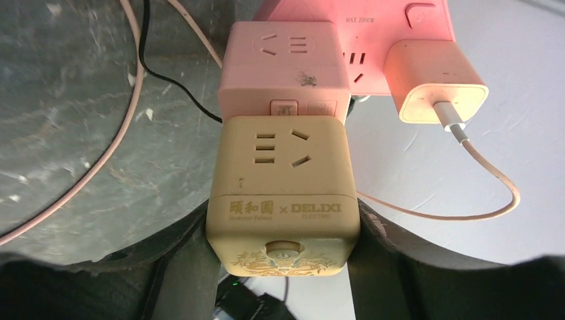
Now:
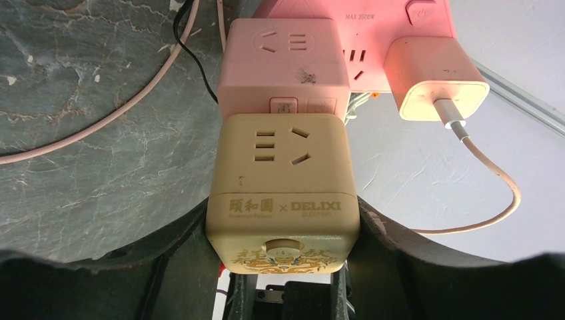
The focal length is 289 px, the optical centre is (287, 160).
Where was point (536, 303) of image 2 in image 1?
on the gripper
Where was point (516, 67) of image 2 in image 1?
out of view
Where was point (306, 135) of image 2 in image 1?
moved
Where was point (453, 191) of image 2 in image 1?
[509, 139]
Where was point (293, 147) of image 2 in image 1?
moved
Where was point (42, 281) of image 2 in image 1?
on the gripper
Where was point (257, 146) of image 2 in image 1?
moved
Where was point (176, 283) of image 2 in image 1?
on the gripper
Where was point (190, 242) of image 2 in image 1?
on the gripper
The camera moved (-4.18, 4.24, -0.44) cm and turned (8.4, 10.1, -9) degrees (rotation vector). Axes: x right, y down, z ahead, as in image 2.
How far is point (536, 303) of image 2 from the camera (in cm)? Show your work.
Match in image 1: it moves with the camera, so can't triangulate
Depth: about 3.6 cm
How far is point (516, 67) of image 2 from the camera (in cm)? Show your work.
Match in image 1: out of view, so can't triangulate
Depth: about 61.1 cm
